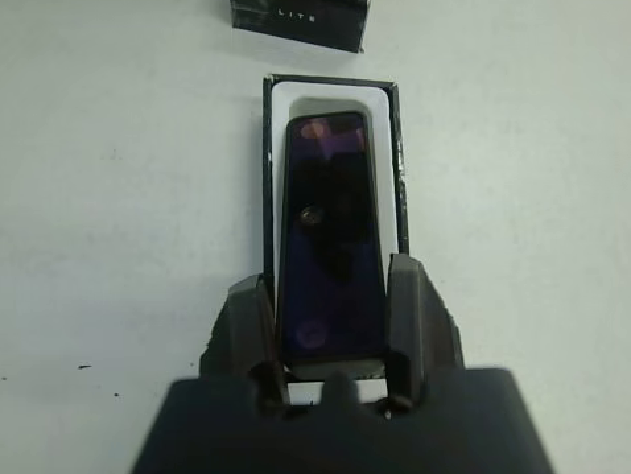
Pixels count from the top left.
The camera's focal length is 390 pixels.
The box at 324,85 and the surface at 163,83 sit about 2.7 inches from each other.
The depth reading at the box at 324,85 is 5.8 inches.
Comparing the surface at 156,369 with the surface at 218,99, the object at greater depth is the surface at 218,99.
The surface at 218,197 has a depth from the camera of 6.2 inches.
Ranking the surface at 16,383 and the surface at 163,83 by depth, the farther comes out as the surface at 163,83.
